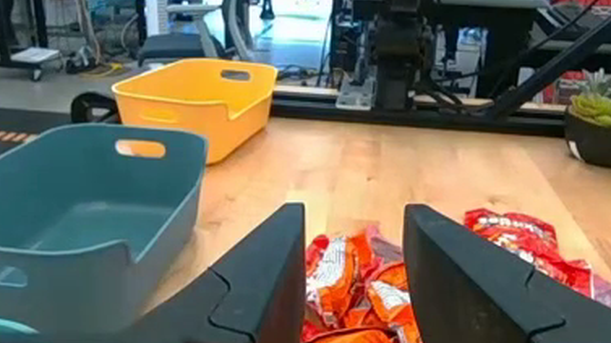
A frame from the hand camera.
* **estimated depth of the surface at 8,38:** 373.2 centimeters
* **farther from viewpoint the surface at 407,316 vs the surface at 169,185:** the surface at 169,185
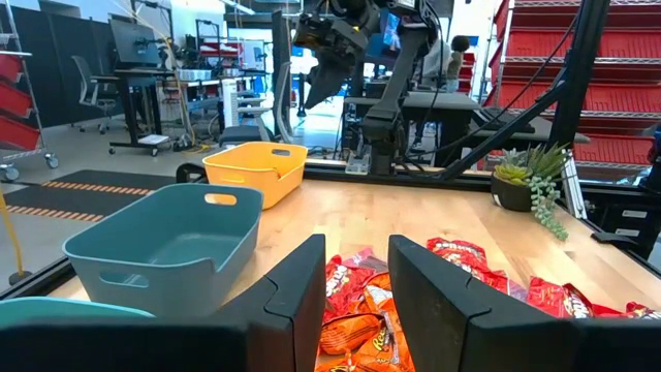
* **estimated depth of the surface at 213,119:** 407.0 centimeters
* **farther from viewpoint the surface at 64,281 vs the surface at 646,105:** the surface at 646,105
